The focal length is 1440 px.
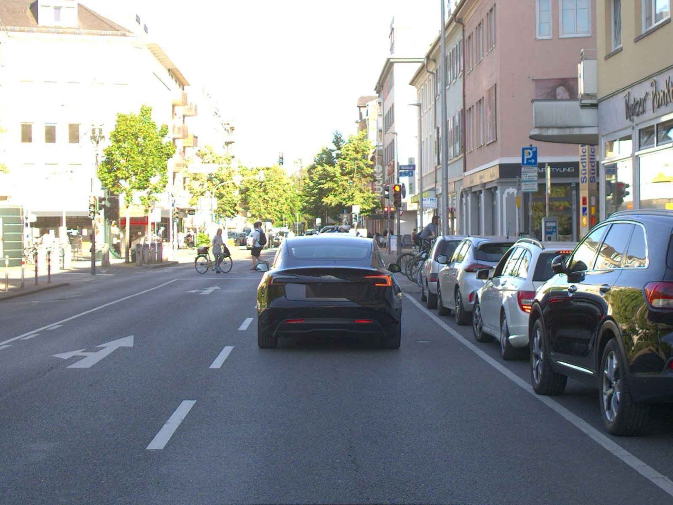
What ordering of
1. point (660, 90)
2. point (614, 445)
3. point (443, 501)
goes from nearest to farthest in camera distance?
point (443, 501) → point (614, 445) → point (660, 90)

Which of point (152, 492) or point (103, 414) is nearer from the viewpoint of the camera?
point (152, 492)

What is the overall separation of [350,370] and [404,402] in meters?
3.08

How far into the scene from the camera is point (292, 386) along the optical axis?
14287mm

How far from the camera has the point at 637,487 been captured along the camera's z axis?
864cm

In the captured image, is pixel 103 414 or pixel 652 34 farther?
pixel 652 34

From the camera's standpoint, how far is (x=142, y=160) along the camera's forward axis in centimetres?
7043

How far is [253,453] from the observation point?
9942 mm

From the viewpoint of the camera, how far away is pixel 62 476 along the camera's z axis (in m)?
8.86

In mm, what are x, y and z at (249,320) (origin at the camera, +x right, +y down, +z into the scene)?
(-1462, 1146, 24299)

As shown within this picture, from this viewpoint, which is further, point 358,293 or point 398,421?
point 358,293

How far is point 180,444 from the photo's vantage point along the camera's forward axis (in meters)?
10.3

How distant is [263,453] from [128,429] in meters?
1.71

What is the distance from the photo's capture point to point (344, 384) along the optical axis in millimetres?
14549

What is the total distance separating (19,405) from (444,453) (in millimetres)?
4598

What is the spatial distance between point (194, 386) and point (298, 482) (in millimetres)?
5366

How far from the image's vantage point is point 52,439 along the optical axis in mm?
10697

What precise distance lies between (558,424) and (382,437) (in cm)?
167

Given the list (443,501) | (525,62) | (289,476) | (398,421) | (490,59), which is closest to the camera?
(443,501)

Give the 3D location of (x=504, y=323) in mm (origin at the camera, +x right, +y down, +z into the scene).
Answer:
(2121, 886, 18185)

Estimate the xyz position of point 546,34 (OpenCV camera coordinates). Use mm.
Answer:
(7620, -7855, 52347)

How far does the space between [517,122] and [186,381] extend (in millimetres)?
39316

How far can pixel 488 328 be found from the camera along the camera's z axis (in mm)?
19948
